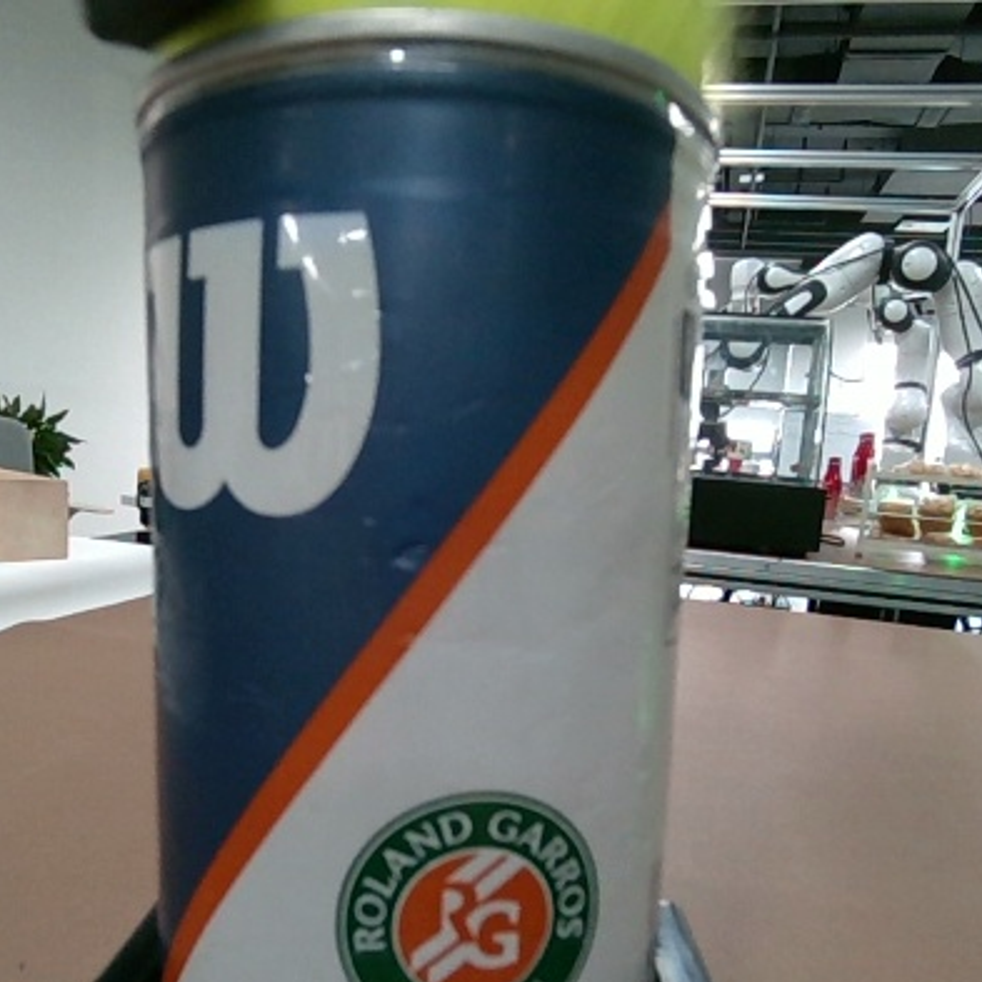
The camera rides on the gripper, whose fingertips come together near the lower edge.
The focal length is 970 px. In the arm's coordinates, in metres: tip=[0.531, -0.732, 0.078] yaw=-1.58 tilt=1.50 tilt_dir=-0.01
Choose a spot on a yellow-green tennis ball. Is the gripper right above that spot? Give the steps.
Yellow-green tennis ball: at (680, 48)
Spot straight below the gripper: below the image
Error right in the image ≈ 0.021 m
Error up in the image ≈ -0.050 m, after correcting for the viewing angle (in raw pixels, the point is above the landing spot)
Image right, in the arm's axes = (cos(yaw), sin(yaw)) = (cos(-1.58), sin(-1.58)) = (-0.009, -1.000)
Image up, in the arm's axes = (-sin(yaw), cos(yaw)) = (1.000, -0.009)
Move = error right × image right + error up × image up = 0.021 × (-0.009, -1.000) + (-0.050) × (1.000, -0.009) = (-0.050, -0.021) m
Goal = tip + move = (0.531, -0.732) + (-0.050, -0.021) = (0.481, -0.753) m
Length of the move = √((-0.050)² + (-0.021)²) = 0.054 m
Lined up (within 0.02 m)? 0.054 ≥ 0.02, so no
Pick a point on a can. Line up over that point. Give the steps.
Can: at (418, 218)
Spot straight below the gripper: below the image
Error right in the image ≈ -0.003 m
Error up in the image ≈ -0.058 m, after correcting for the viewing angle (in raw pixels, the point is above the landing spot)
Image right, in the arm's axes = (cos(yaw), sin(yaw)) = (cos(-1.58), sin(-1.58)) = (-0.009, -1.000)
Image up, in the arm's axes = (-sin(yaw), cos(yaw)) = (1.000, -0.009)
Move = error right × image right + error up × image up = -0.003 × (-0.009, -1.000) + (-0.058) × (1.000, -0.009) = (-0.058, 0.004) m
Goal = tip + move = (0.531, -0.732) + (-0.058, 0.004) = (0.473, -0.728) m
Length of the move = √((-0.058)² + 0.004²) = 0.058 m
Lined up before moving (within 0.02 m)? 0.058 ≥ 0.02, so no
